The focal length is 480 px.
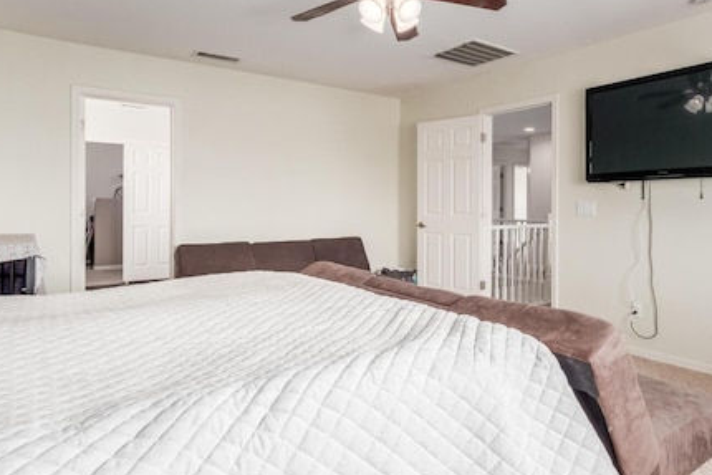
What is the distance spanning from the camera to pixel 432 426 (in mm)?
1026

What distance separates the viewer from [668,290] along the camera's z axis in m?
3.24

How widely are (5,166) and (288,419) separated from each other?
3.80 meters

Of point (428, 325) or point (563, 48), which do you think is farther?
point (563, 48)

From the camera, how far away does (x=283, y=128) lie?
4.81 metres

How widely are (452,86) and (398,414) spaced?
440 cm

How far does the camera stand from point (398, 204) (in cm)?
558

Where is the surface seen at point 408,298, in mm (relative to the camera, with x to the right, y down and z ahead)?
(182, 202, 1627)

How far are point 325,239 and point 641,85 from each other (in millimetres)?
3063

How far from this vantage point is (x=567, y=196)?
386cm

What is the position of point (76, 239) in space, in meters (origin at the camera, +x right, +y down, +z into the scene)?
(-2.14, 0.00, 3.96)

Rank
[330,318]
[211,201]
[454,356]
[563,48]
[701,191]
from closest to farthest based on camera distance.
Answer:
1. [454,356]
2. [330,318]
3. [701,191]
4. [563,48]
5. [211,201]

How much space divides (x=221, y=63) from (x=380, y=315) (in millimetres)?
3664

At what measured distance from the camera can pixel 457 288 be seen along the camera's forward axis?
4.72 meters

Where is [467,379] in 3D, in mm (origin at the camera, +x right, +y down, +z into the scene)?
(251, 312, 1070)

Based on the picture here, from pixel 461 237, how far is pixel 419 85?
5.53 ft

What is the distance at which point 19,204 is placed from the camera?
378 cm

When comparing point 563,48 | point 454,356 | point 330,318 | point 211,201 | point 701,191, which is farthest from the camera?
point 211,201

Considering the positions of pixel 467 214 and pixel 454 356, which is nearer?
pixel 454 356

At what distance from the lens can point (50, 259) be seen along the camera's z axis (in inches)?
153

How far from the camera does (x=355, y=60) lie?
409cm

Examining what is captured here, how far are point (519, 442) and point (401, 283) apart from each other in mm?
744

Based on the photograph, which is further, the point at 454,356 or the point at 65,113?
the point at 65,113
